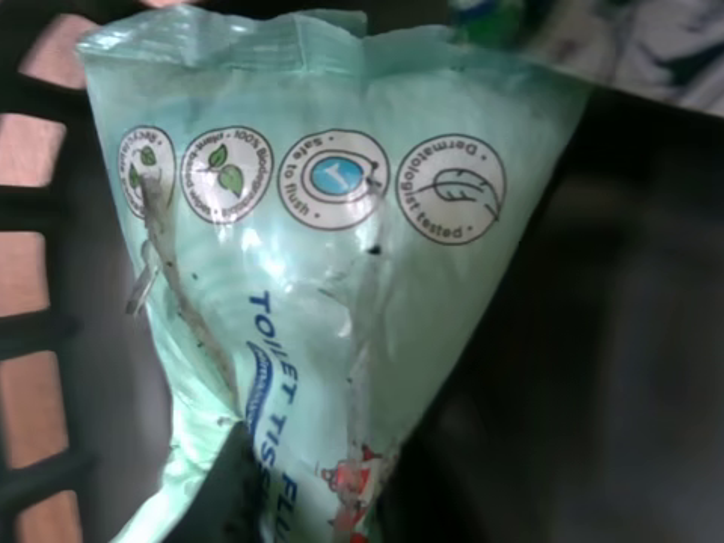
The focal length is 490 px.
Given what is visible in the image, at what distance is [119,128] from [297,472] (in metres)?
0.07

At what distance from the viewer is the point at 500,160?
7.5 cm

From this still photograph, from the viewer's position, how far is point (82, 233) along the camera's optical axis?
0.386 feet

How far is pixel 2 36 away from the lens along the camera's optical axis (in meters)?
0.08

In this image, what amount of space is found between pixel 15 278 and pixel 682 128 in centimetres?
13.6

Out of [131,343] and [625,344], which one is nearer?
[625,344]

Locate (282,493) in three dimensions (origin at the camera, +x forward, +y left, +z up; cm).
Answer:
(6.8, 1.1, -3.1)

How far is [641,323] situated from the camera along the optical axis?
0.09m

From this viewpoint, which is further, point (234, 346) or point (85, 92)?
point (85, 92)

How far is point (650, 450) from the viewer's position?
90 millimetres

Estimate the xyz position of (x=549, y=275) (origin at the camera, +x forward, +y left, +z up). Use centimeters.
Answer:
(9.3, -3.5, -0.1)

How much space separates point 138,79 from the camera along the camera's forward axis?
0.274 feet

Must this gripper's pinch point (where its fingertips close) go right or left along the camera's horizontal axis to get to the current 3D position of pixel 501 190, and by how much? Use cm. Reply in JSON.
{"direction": "right", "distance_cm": 2.9}

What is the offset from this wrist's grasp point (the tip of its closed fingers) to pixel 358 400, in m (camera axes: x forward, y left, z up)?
(-0.022, -0.007, 0.015)

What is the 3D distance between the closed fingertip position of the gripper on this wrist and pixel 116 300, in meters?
0.07

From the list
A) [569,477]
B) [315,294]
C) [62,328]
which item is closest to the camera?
[315,294]

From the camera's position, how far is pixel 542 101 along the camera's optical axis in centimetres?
7.7

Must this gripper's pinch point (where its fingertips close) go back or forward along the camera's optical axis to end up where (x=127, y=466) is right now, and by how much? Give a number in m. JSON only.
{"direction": "forward", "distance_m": 0.032}

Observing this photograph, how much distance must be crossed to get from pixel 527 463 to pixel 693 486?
27 mm

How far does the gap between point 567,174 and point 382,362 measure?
1.91 inches

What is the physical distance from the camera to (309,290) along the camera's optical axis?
0.07 m

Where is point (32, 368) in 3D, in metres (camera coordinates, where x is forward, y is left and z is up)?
(0.109, 0.078, -0.023)

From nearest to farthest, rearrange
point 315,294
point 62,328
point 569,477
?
point 315,294 < point 569,477 < point 62,328

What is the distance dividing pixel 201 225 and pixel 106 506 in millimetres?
93

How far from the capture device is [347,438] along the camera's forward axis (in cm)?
7.2

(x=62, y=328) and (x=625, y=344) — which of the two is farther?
(x=62, y=328)

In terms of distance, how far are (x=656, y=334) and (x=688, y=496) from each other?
2.9cm
